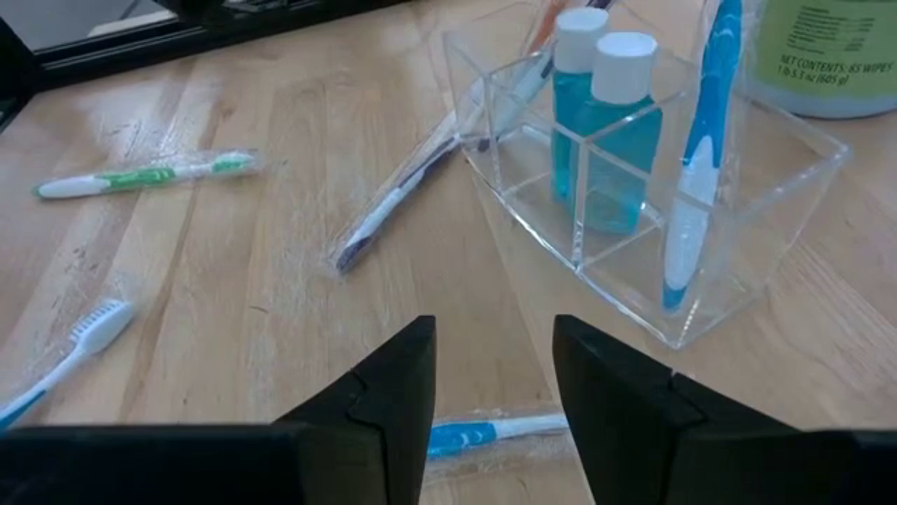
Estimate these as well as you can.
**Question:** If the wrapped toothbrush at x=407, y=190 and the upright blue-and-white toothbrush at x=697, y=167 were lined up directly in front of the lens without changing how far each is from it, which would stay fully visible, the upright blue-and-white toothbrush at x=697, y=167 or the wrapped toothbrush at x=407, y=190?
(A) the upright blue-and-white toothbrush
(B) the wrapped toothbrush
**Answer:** (A) the upright blue-and-white toothbrush

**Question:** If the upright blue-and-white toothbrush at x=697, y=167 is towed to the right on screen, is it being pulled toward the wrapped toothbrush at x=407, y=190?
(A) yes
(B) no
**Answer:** (B) no

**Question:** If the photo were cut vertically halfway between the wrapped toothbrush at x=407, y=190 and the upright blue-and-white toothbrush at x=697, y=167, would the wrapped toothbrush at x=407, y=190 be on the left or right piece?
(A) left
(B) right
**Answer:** (A) left

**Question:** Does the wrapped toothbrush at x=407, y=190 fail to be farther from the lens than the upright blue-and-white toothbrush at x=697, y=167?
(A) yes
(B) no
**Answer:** (B) no

